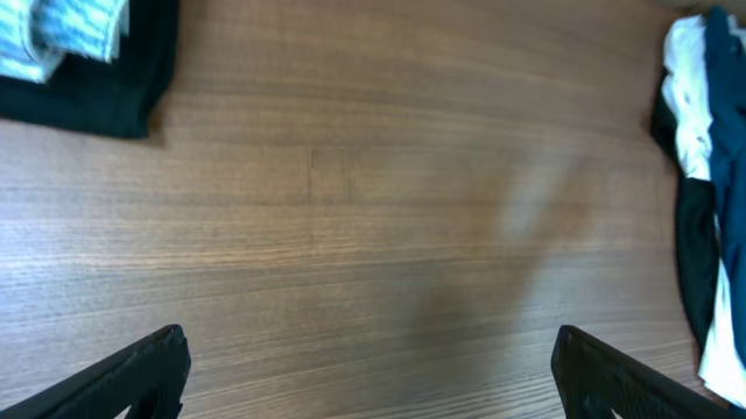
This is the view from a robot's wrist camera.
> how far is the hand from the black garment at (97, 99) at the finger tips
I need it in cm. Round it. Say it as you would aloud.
Twenty-seven centimetres
